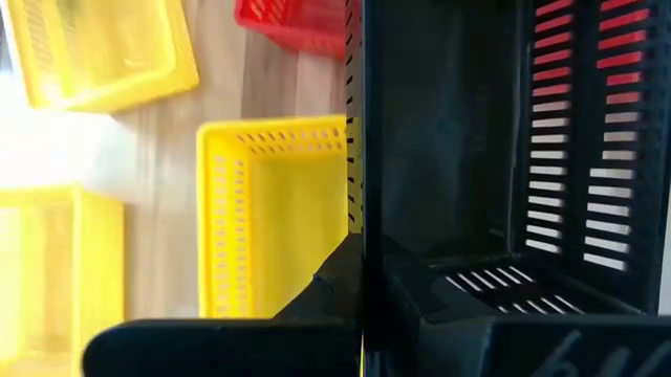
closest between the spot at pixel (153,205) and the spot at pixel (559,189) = The spot at pixel (559,189)
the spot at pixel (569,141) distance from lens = 17 cm
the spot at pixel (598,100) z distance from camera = 15 cm
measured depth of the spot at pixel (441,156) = 18 cm
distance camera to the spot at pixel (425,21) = 17 cm
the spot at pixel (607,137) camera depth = 15 cm
